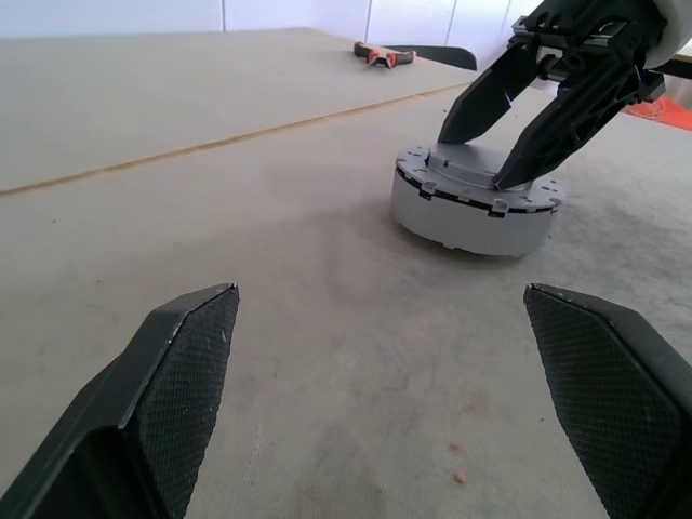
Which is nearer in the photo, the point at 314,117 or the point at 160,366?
the point at 160,366

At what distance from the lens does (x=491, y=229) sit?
0.214 metres

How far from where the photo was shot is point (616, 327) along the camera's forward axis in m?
0.072

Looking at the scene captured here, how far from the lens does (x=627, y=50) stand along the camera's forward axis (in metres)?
0.185

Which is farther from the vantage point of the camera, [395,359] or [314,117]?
[314,117]

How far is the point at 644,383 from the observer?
6.3 cm

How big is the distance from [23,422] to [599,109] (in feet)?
0.849

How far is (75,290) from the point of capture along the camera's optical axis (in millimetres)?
178

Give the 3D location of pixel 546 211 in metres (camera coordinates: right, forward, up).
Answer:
(0.101, 0.215, 0.026)

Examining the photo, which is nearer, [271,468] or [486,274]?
[271,468]

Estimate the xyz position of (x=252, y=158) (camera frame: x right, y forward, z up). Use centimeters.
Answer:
(-6.9, 30.4, 7.5)

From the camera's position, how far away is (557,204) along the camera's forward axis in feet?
0.726

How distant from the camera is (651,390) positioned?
0.061 meters

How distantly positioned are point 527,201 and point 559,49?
3.19 inches

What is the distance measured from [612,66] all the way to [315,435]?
0.199m

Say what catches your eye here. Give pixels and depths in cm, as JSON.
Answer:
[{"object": "motor housing", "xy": [465, 222], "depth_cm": 21.6}]

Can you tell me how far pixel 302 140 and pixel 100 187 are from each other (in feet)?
0.511

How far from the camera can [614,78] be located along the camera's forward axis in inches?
7.33
